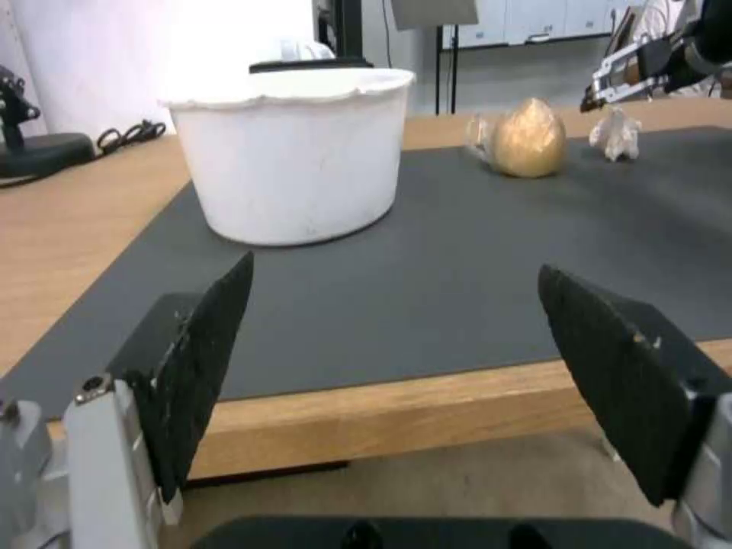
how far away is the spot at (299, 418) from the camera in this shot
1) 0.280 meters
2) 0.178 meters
2
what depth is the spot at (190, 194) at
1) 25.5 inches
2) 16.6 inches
2
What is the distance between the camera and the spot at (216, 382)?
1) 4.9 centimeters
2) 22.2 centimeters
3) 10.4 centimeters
3
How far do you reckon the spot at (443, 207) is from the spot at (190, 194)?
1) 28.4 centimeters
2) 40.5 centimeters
1
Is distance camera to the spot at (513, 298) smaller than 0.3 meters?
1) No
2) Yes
2
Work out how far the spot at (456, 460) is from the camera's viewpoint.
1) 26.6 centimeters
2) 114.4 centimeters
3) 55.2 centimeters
2
